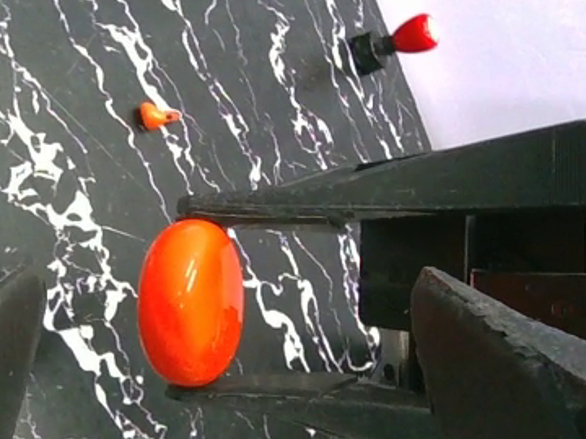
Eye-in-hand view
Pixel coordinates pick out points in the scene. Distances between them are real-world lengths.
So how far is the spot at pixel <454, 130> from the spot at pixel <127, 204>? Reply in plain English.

Measured point to point, the spot at pixel <454, 130> and the spot at pixel <127, 204> are 20.7 inches apart.

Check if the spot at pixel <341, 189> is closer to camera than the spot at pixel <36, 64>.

yes

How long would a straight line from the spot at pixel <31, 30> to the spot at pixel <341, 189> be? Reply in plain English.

The 3D distance between the spot at pixel <31, 30> and the spot at pixel <341, 189> comes to 8.7 inches.

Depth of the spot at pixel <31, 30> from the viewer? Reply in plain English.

Looking through the camera, the spot at pixel <31, 30> is about 12.7 inches away.

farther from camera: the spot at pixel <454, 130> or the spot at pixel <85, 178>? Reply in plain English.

In terms of distance to the camera, between the spot at pixel <454, 130> and the spot at pixel <85, 178> the larger belongs to the spot at pixel <454, 130>.

